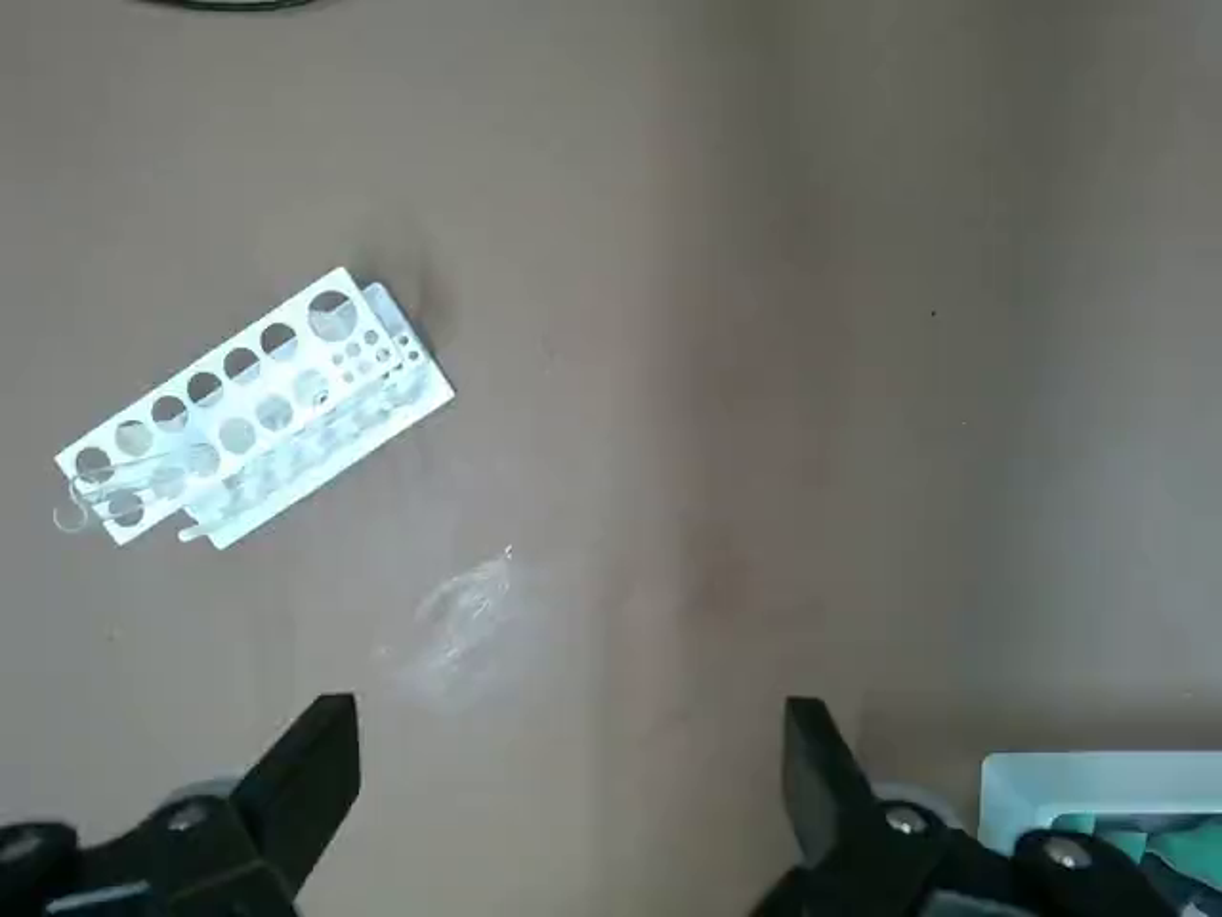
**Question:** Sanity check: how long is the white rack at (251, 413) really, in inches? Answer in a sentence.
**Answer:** Based on the photo, the length of the white rack at (251, 413) is estimated at 9.5 inches.

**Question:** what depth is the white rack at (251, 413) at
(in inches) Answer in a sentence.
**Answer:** The white rack at (251, 413) is at a depth of 18.2 inches.

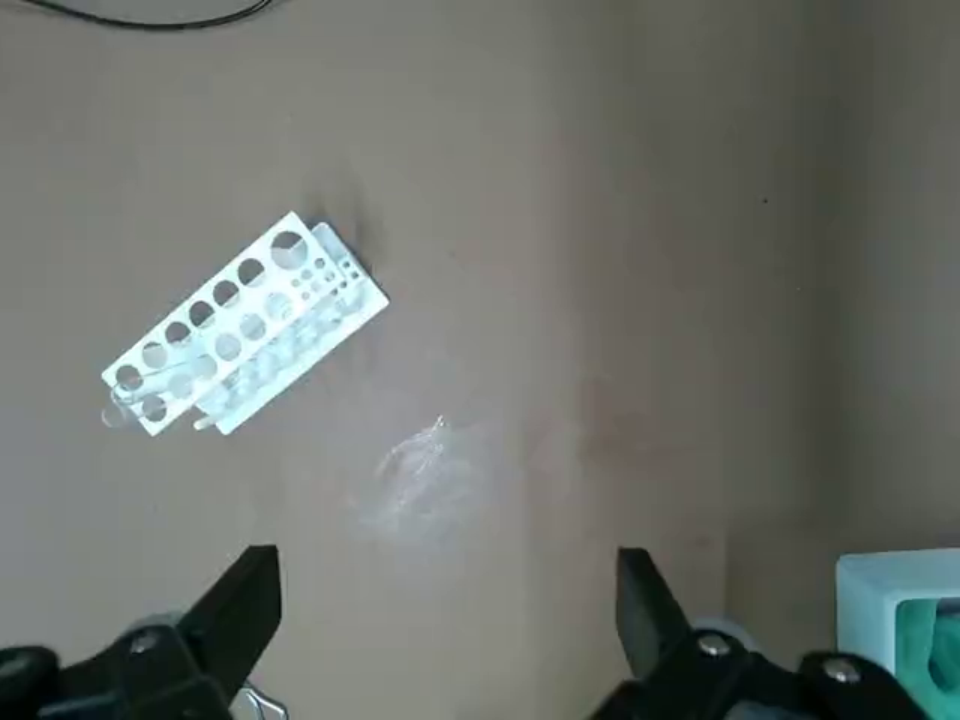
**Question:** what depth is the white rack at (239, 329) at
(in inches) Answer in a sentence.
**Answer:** The white rack at (239, 329) is at a depth of 19.0 inches.

